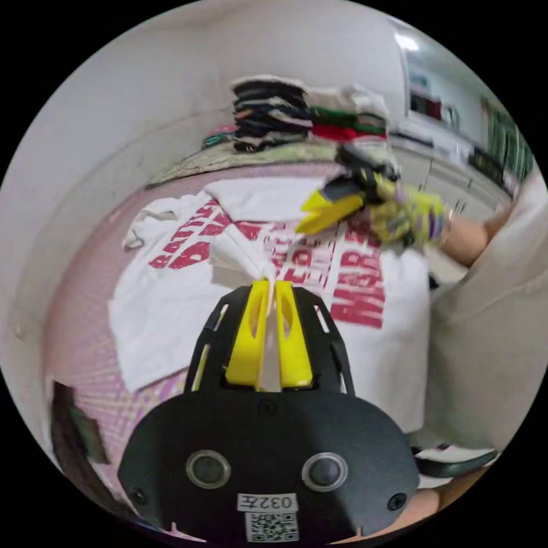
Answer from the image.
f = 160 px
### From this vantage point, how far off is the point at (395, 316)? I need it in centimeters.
Roughly 16.5 centimeters.

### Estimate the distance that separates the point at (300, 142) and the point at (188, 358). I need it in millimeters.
Roughly 981 millimeters.

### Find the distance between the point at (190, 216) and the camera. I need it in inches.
Roughly 16.8 inches.

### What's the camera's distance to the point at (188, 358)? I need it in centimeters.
Roughly 18.6 centimeters.

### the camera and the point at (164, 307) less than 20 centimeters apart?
No.

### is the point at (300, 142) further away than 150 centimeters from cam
No.

